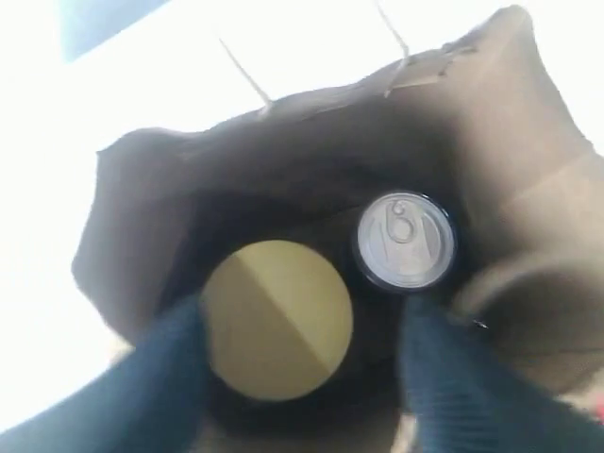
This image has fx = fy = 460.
Q: the pull-tab can how wide
[a] 7 cm
[b] 4 cm
A: a
Q: Identify the one closer to the camera: the pull-tab can or the gold-lidded jar.
[a] the pull-tab can
[b] the gold-lidded jar
A: b
